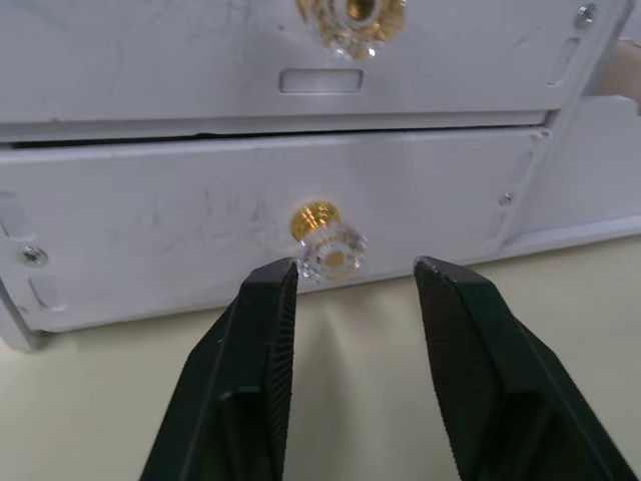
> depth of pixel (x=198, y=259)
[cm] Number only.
10.7
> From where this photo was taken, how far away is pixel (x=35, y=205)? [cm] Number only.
8.5
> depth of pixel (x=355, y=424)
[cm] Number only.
10.9
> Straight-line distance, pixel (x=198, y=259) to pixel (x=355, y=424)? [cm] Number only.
6.3
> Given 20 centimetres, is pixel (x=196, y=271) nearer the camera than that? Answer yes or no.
yes
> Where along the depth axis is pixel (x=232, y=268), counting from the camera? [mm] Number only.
112
